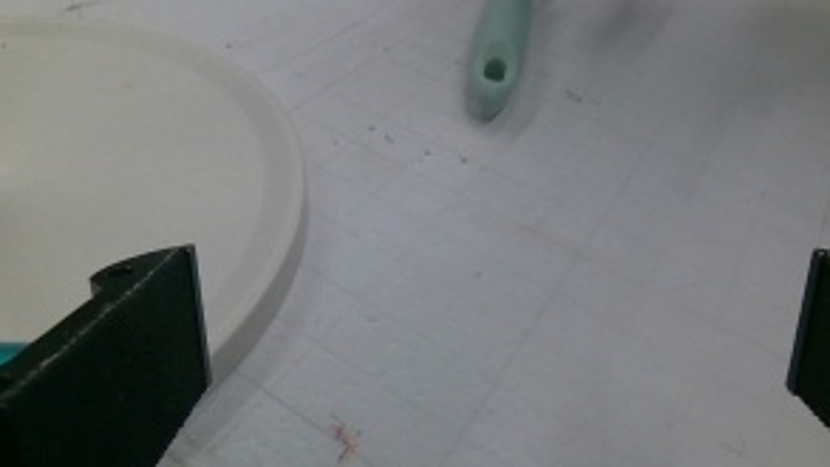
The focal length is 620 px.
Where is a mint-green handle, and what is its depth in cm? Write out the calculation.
Pixel: (499, 41)
Opposite edges: (480, 27), (527, 38)
Apparent size = √((527 - 480)² + (38 - 27)²) = 48 px
Actual size ≈ 2.3 cm
Depth = focal length · actual size / apparent size = 620 · 2.3 / 48 = 29.7 cm
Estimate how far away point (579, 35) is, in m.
0.338
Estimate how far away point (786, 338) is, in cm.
19.4
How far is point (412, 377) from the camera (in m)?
0.166
